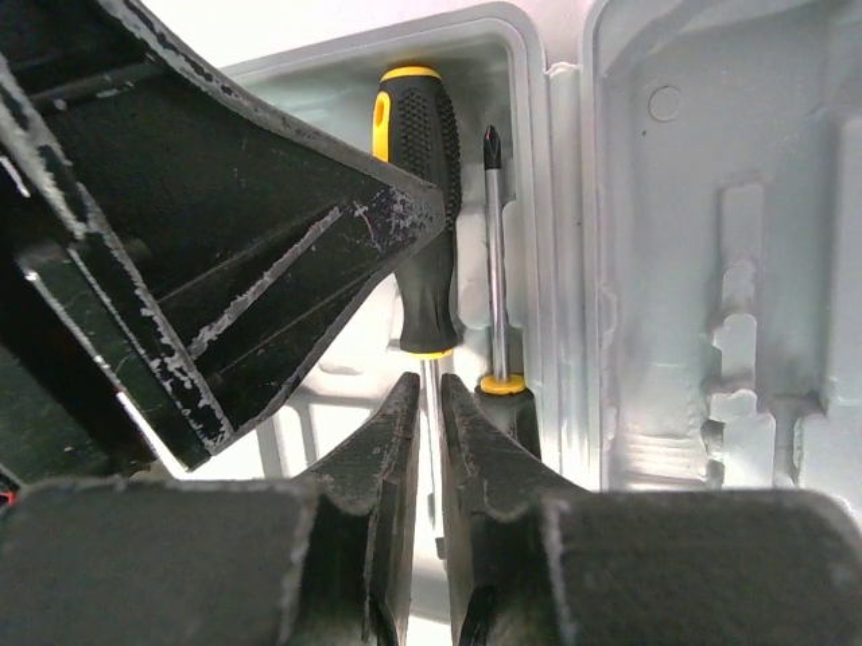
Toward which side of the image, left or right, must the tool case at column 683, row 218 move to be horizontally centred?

left

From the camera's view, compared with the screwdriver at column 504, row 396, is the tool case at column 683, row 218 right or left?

right

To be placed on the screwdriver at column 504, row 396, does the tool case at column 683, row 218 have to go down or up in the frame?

down

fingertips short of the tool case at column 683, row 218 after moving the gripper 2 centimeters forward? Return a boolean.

true

